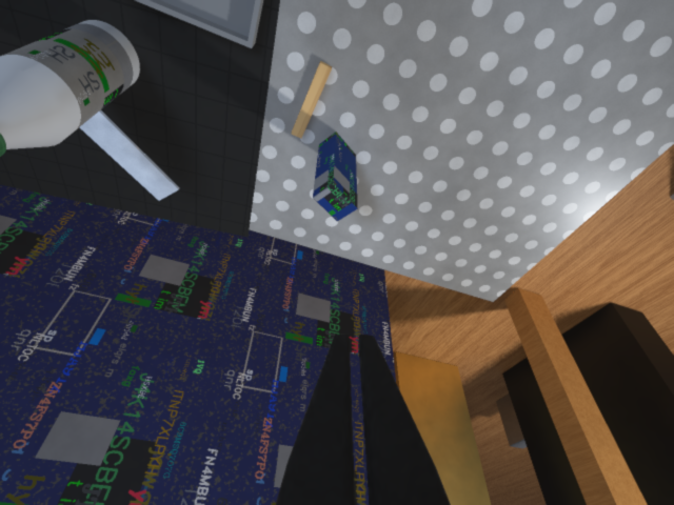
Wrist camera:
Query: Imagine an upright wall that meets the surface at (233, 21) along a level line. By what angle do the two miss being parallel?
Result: around 90°
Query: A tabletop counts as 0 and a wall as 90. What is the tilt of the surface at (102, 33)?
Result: around 90°
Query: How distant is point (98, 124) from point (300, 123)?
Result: around 21 cm
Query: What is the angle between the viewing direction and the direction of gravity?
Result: around 44°
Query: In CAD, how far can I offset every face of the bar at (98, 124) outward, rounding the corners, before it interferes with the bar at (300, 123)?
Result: around 16 cm
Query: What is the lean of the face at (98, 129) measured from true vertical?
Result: around 90°
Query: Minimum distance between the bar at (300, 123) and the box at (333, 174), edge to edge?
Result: around 2 cm
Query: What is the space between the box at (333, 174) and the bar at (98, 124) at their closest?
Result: around 18 cm
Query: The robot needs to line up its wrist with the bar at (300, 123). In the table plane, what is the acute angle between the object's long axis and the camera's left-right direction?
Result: around 64°
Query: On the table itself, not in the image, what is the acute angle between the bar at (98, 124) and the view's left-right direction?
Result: around 61°
